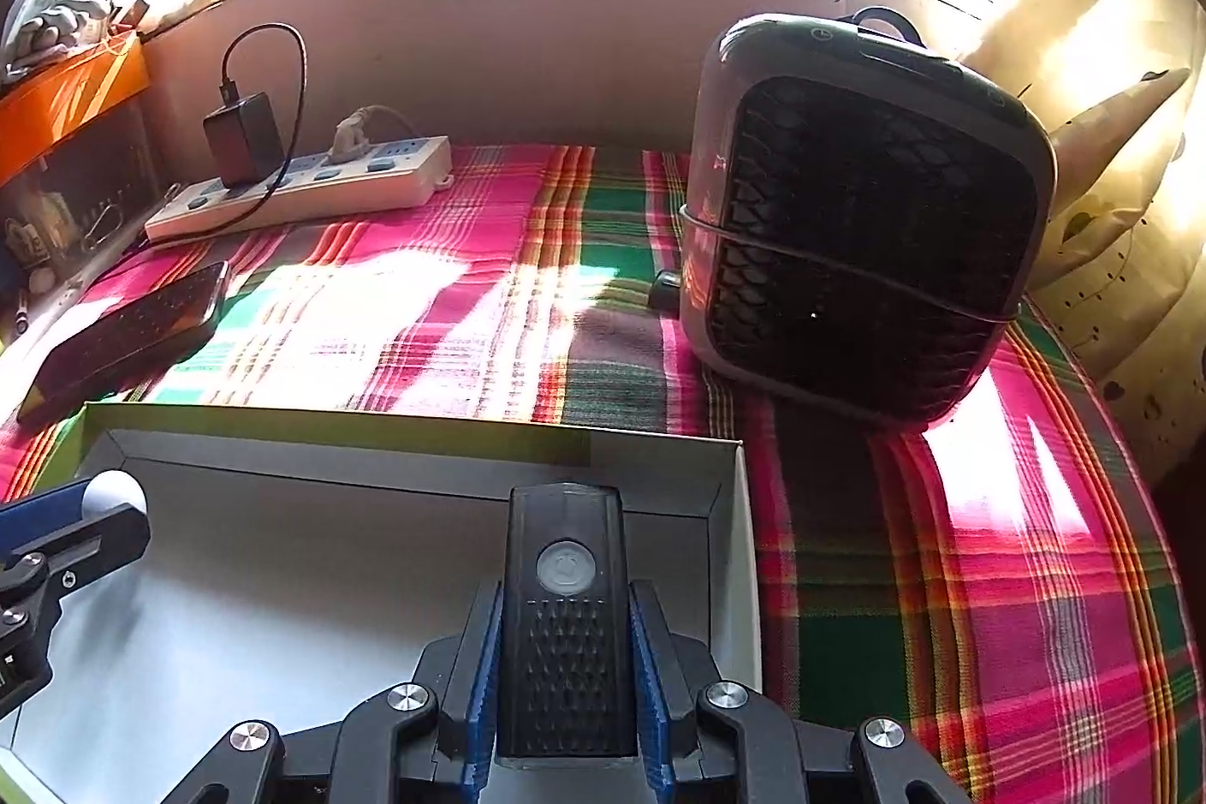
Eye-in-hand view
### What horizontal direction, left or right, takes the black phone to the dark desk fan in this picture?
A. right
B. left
A.

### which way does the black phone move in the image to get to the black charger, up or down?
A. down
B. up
B.

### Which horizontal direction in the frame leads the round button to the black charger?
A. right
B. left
B.

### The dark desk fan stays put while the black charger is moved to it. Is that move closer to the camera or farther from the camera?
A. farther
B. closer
B.

